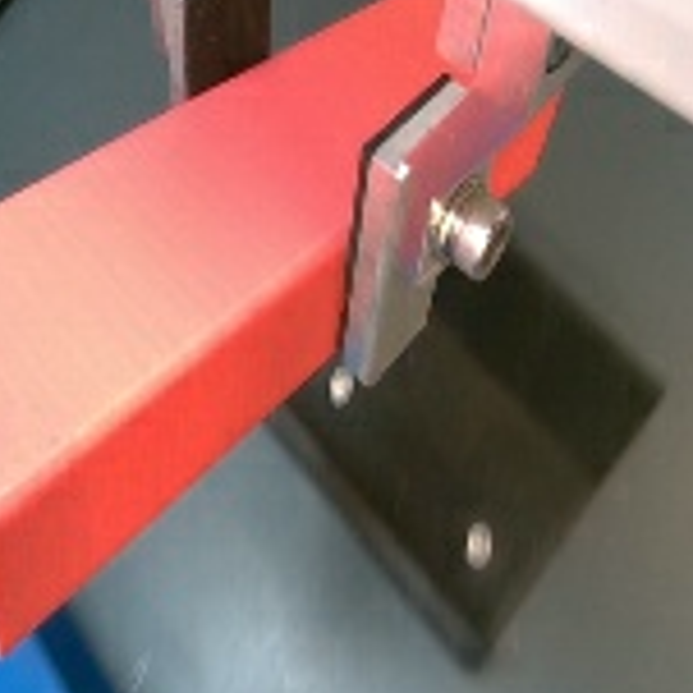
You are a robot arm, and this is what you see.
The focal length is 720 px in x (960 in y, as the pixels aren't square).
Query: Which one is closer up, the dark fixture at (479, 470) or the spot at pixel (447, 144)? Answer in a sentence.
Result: Looking at the dark fixture at (479, 470) and the spot at pixel (447, 144), the camera sits closer to the spot at pixel (447, 144).
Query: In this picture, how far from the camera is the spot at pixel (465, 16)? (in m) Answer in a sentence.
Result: Seen from the camera, the spot at pixel (465, 16) lies at a depth of 0.117 m.
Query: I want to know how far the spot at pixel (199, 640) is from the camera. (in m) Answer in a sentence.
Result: The spot at pixel (199, 640) lies at roughly 0.306 m from the camera.
